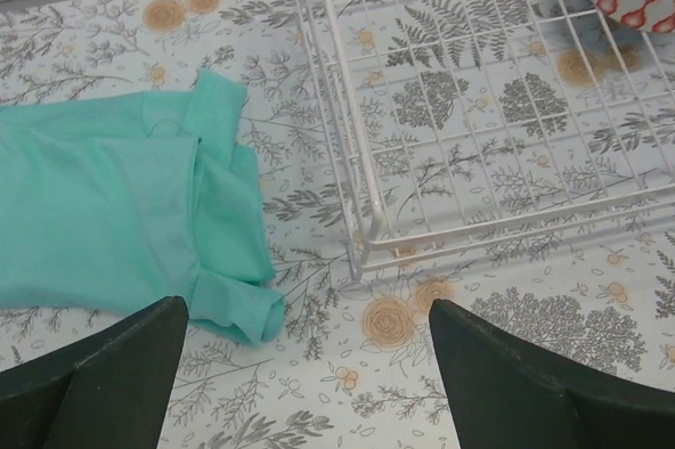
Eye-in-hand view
> A card covers exactly one half of the image, left or right. Which half must it be if the part of the teal cloth near (113, 204) is hidden?
left
> Counting pixel columns from the left edge, does the rack near (496, 119) come after the middle column?
yes
